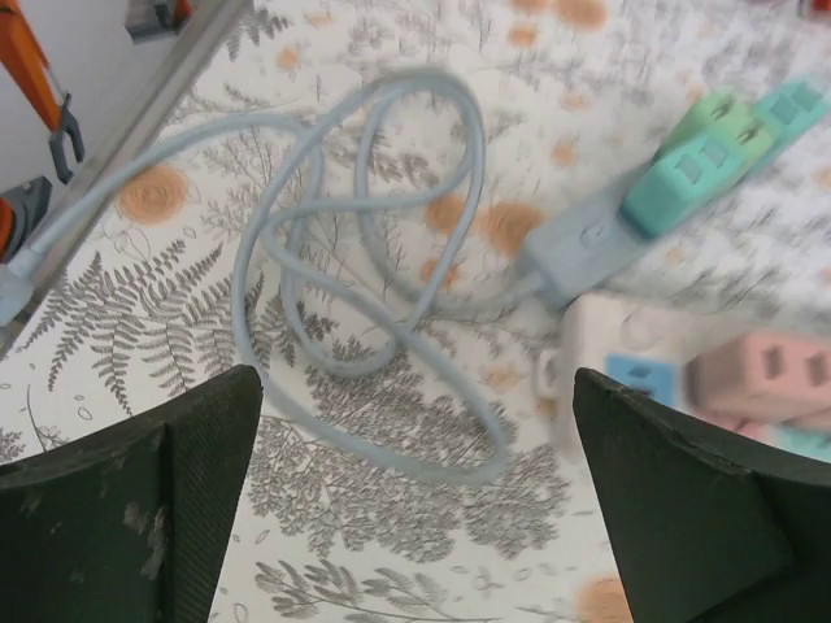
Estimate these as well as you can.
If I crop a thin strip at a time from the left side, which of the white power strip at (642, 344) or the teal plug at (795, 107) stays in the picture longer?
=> the teal plug
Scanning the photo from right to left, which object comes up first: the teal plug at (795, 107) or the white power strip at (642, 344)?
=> the teal plug
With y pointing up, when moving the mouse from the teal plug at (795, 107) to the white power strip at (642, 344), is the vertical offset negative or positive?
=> negative
